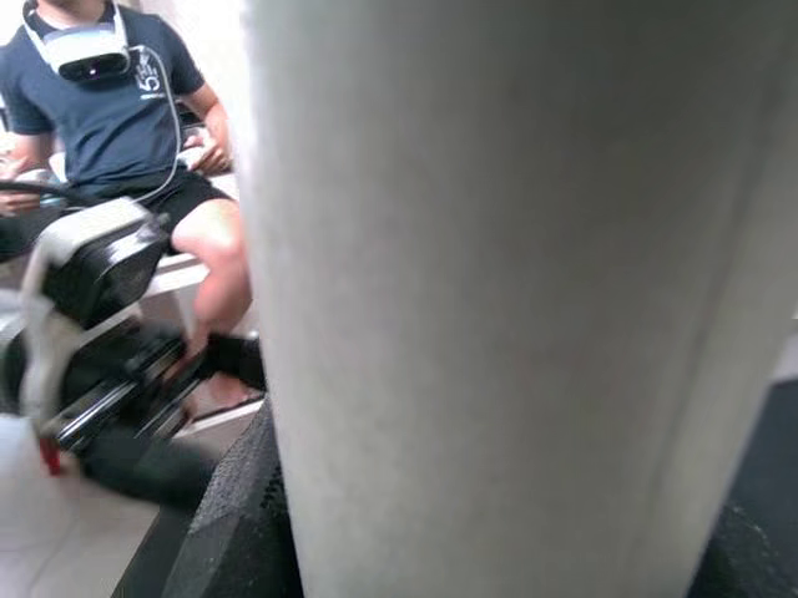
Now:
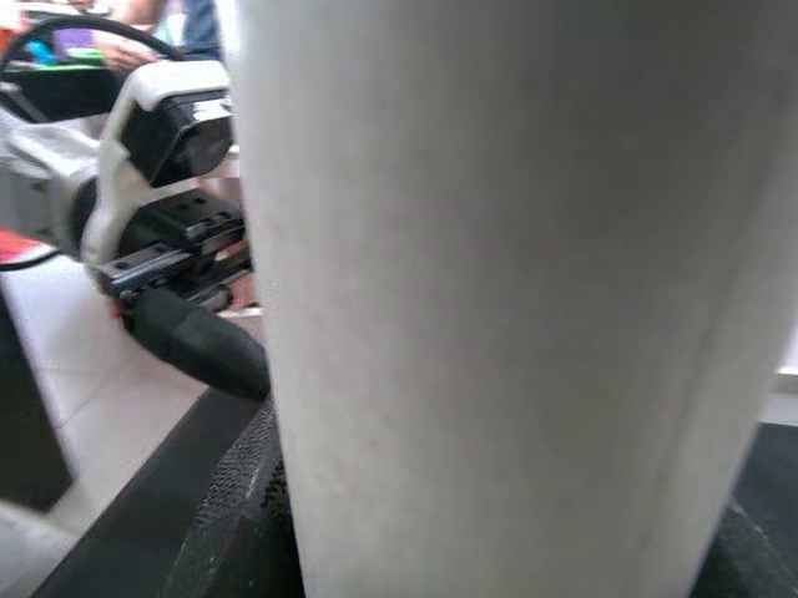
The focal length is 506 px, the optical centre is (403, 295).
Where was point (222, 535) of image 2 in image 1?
on the gripper
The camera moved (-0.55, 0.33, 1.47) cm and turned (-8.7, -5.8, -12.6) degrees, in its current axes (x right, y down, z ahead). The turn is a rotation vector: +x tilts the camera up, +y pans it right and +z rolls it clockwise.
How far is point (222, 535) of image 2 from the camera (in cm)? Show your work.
Same point in image 1: it moves with the camera, so can't triangulate
Depth by eye ≈ 6.1 cm
